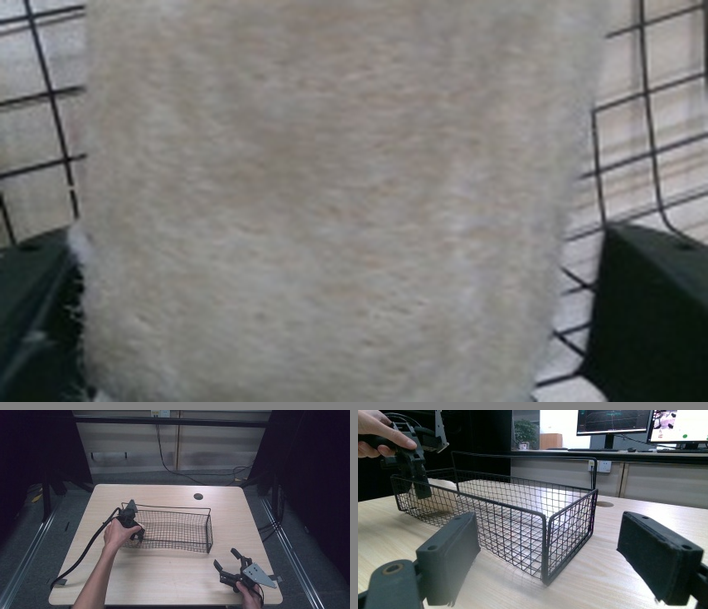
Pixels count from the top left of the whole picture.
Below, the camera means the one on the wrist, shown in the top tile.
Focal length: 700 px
Determine whether pixel (690,233) is located at a distance greater than 6.7 cm from the camera.
yes
Distance from pixel (36,307) to pixel (629,330)? Use a full sentence.
Pixel (36,307) lies at a distance from pixel (629,330) of about 7.4 cm.
How far from the camera would you say pixel (629,330) is? Use a full sentence.
The distance from the camera to pixel (629,330) comes out to 9.4 cm.
Camera-wise, pixel (580,387) or pixel (703,355), which is closer? Use a full sentence.
From the camera's viewpoint, the closer of pixel (580,387) and pixel (703,355) is pixel (703,355).
What is the Euclidean distance between pixel (703,355) and pixel (668,30)? Use a full sentence.
A string stretched from pixel (703,355) to pixel (668,30) would measure 9.0 cm.
what is the distance from camera to pixel (668,30) minus the distance to pixel (687,290)
Use a full sentence.
From the camera, pixel (668,30) is more distant than pixel (687,290) by 6.6 cm.
camera to pixel (36,307) distance pls
Use a full sentence.
Pixel (36,307) sits 7.5 cm from the camera.
